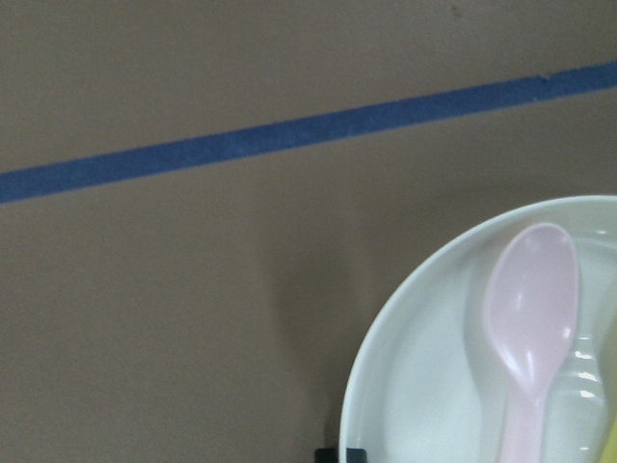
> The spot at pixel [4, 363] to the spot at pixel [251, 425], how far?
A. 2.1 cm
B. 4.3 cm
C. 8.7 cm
C
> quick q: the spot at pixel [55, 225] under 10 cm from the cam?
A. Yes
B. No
B
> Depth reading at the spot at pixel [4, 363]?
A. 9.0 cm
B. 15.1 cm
B
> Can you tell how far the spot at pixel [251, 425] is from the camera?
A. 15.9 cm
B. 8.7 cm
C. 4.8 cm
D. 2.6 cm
A
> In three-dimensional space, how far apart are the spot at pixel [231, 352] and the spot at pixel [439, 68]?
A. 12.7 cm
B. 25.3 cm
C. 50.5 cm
A
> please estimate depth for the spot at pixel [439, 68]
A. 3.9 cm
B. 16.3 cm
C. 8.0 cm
B
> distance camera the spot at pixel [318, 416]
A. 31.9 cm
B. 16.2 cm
B
